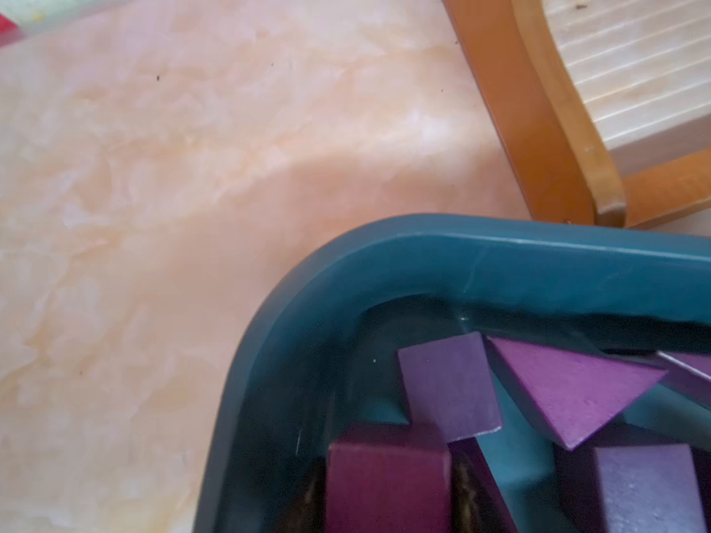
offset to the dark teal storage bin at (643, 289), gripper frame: 70 mm right / 47 mm up / 15 mm forward
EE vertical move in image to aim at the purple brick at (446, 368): up
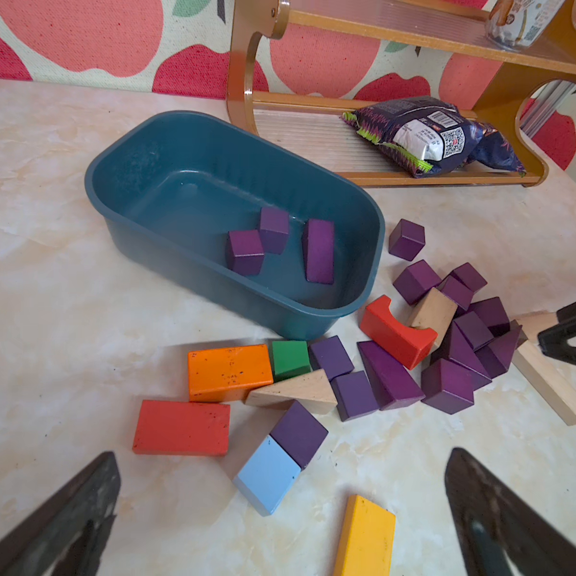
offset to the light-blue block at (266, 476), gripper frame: 7 mm left / 100 mm down / 63 mm forward
